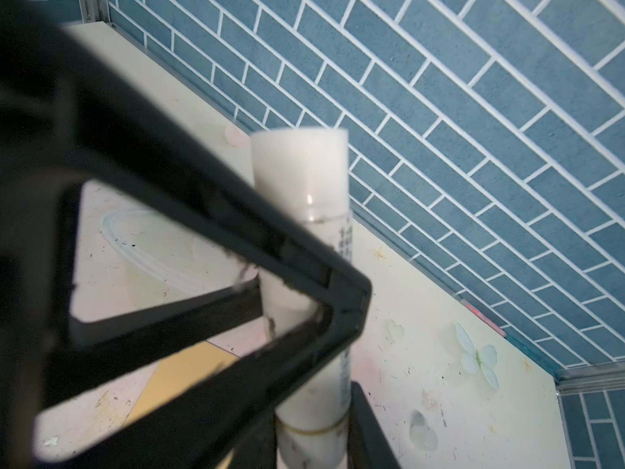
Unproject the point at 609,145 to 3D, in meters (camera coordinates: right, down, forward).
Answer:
(0.371, -0.104, 0.340)

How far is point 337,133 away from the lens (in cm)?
6.5

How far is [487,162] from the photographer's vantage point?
1.337 feet

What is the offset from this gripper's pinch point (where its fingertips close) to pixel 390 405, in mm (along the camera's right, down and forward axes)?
(111, 167, 267)

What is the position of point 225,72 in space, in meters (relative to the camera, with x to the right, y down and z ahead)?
(-0.163, -0.283, 0.503)

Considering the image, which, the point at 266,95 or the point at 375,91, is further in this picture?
the point at 266,95

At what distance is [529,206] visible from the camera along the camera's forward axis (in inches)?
16.47

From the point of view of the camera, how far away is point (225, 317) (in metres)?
0.075

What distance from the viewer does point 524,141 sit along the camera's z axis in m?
0.374

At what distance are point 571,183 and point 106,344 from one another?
527 millimetres

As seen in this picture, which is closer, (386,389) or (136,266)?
(136,266)

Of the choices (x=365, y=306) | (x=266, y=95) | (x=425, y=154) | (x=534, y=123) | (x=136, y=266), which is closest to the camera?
(x=365, y=306)

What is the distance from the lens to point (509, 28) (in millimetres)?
321

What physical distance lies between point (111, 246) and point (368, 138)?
404 millimetres

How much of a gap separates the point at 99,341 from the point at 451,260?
578 mm

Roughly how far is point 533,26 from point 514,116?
9.1cm

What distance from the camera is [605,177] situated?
0.360m

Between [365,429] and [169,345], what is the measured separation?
0.184 feet

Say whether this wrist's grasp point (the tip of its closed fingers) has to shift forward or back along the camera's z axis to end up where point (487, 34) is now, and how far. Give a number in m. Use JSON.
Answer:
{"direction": "forward", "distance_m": 0.239}

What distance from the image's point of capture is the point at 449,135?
0.409 meters

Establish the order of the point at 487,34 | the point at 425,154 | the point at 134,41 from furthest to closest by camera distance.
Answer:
the point at 134,41 → the point at 425,154 → the point at 487,34

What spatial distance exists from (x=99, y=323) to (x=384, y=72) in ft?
1.447

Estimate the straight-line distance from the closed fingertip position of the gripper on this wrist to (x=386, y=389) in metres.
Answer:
0.333

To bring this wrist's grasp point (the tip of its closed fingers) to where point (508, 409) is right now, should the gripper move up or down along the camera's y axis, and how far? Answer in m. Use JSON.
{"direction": "down", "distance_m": 0.230}

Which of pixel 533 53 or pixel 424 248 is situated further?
pixel 424 248

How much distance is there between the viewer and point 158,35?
0.515 metres

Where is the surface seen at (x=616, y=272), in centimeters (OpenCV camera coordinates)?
(47.5, 5.5, 41.8)
